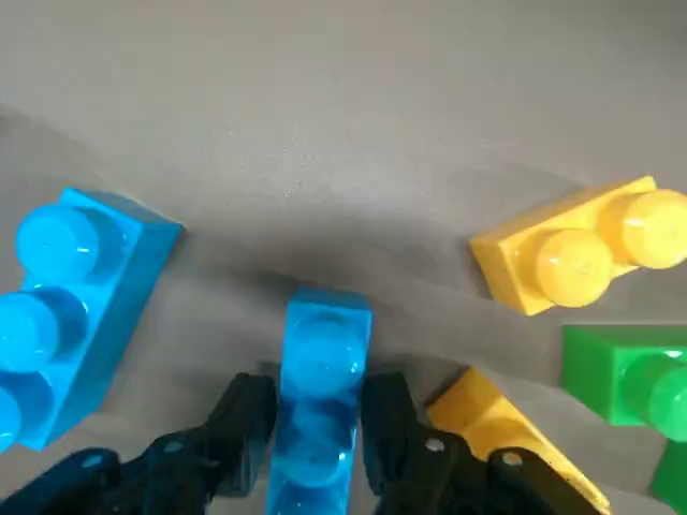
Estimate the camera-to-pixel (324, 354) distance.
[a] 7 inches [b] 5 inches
[b]

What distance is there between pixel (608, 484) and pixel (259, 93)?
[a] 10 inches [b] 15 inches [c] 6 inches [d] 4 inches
[a]

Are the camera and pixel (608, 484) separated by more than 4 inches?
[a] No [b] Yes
[b]

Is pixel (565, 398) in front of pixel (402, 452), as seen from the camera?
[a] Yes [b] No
[b]

